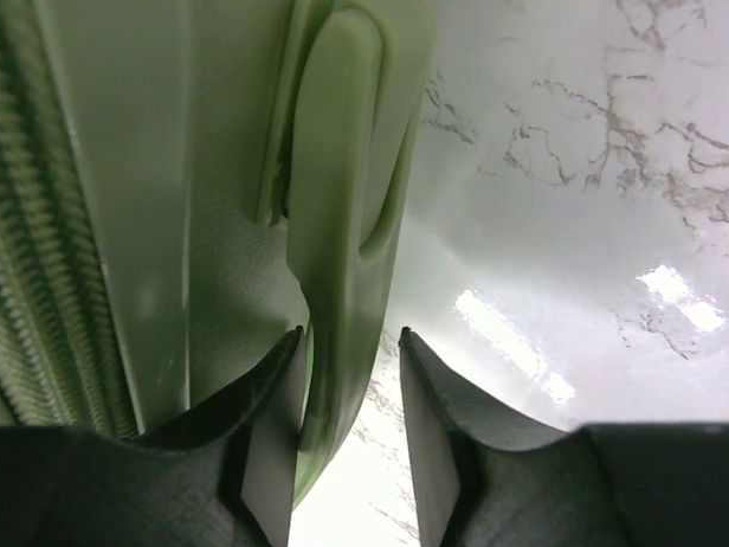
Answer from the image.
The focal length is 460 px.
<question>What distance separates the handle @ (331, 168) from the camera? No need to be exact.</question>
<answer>About 11 centimetres from the camera.</answer>
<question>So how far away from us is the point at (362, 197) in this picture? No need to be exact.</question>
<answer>It's roughly 12 centimetres from the lens.</answer>
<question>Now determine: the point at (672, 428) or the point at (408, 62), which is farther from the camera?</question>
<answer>The more distant is the point at (408, 62).</answer>
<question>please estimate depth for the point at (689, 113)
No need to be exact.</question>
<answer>Looks like 11 centimetres.</answer>
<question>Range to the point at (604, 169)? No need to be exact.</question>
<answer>It's about 12 centimetres away.</answer>
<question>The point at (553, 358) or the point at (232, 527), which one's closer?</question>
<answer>The point at (232, 527), I think.</answer>
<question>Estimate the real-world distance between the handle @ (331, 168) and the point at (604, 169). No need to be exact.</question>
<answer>About 7 centimetres.</answer>
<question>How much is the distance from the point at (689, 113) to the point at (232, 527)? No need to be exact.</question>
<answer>approx 13 centimetres</answer>
